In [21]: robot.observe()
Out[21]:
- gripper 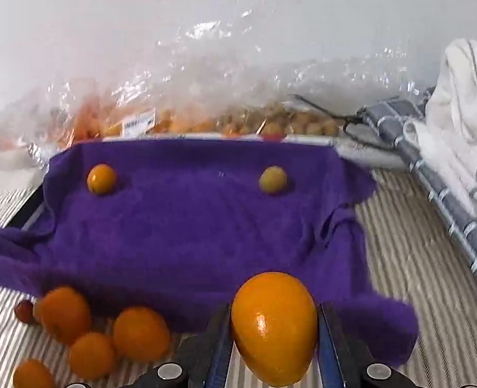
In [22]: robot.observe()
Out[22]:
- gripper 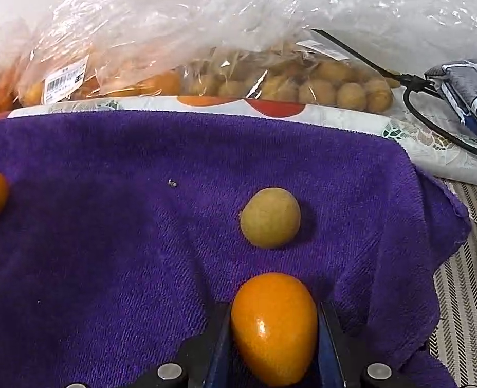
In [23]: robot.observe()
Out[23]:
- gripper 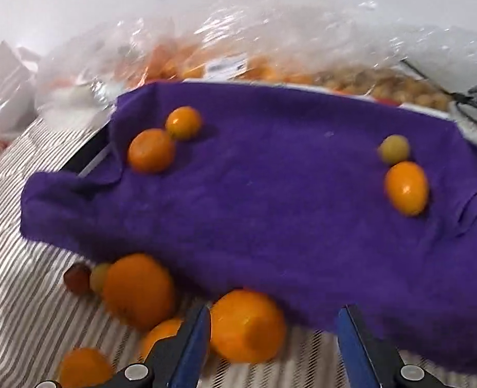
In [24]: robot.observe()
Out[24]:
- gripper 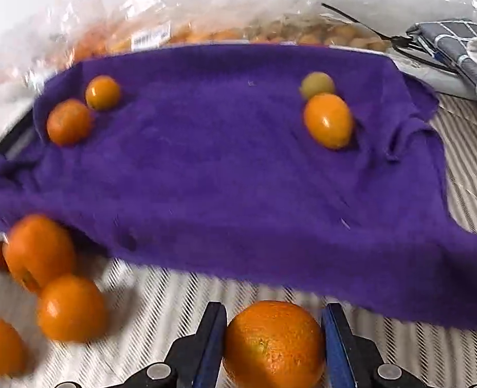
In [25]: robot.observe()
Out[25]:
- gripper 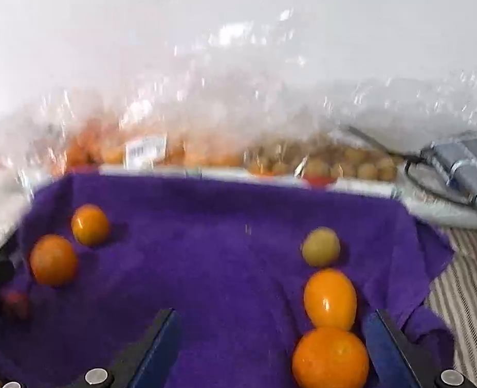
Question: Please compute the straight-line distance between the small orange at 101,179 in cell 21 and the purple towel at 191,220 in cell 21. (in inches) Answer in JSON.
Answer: {"value_in": 4.8}

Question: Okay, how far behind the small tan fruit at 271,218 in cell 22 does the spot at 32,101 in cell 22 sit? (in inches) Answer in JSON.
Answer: {"value_in": 4.6}

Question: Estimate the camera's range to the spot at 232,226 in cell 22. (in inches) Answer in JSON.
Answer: {"value_in": 6.0}

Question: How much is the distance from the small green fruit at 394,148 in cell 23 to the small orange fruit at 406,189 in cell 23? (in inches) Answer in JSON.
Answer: {"value_in": 2.1}

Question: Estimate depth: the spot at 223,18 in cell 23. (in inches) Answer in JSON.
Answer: {"value_in": 15.0}

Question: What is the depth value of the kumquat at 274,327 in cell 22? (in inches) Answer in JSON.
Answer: {"value_in": 3.7}

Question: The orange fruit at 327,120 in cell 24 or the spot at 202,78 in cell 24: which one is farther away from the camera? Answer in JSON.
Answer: {"value": "spot at 202,78 in cell 24"}

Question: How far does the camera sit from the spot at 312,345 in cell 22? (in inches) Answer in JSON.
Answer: {"value_in": 3.7}

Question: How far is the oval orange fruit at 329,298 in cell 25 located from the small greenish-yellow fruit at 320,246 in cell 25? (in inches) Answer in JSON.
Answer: {"value_in": 2.0}

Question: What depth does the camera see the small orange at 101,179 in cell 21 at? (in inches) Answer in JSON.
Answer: {"value_in": 12.9}

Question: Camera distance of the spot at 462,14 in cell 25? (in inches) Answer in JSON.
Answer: {"value_in": 10.8}

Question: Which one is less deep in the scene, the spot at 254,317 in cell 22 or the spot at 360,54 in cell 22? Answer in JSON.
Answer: {"value": "spot at 254,317 in cell 22"}

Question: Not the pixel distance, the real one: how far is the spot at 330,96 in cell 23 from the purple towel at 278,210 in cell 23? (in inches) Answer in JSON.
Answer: {"value_in": 5.3}

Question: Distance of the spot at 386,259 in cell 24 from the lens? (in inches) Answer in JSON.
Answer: {"value_in": 4.5}

